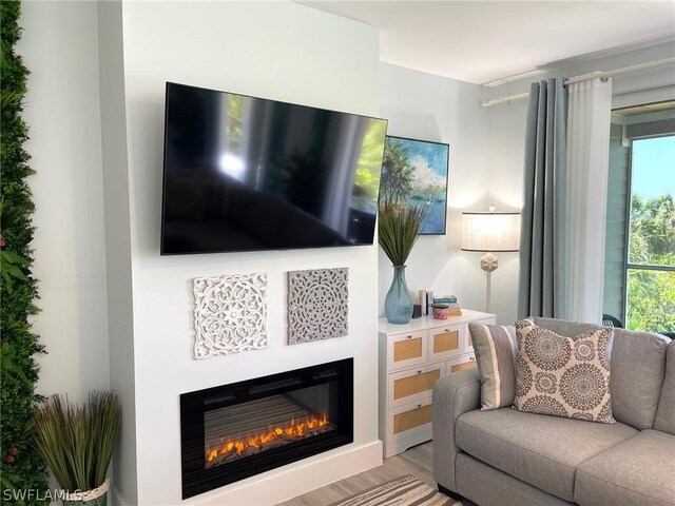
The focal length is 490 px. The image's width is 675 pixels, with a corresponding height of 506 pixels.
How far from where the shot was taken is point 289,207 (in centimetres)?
243

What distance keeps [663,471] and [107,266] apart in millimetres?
2553

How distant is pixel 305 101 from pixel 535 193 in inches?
74.4

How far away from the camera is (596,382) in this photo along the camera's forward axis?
2359mm

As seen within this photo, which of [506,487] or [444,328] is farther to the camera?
[444,328]

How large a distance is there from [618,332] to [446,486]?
1.20 meters

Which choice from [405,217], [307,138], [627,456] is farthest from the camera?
[405,217]

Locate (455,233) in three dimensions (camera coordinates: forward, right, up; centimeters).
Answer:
(399, 95, 16)

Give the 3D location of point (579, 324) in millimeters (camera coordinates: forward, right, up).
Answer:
(2645, 1304, -384)

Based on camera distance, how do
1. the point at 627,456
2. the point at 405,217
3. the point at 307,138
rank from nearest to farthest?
the point at 627,456
the point at 307,138
the point at 405,217

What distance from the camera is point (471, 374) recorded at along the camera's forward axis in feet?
8.64

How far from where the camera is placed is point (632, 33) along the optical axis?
9.70 feet

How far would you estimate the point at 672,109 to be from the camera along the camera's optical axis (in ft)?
10.4

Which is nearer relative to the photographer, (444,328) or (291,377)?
(291,377)

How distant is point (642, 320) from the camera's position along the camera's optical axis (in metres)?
3.41

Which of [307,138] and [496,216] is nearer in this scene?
[307,138]

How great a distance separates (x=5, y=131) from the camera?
6.86 ft

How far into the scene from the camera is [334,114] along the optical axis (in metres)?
2.50

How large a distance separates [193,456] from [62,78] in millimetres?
1884

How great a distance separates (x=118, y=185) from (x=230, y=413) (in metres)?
1.24

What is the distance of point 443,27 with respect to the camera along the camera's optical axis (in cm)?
284

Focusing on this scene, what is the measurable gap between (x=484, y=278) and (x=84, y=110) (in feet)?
10.6

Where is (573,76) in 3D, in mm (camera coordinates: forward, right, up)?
(3525, 1693, 1269)
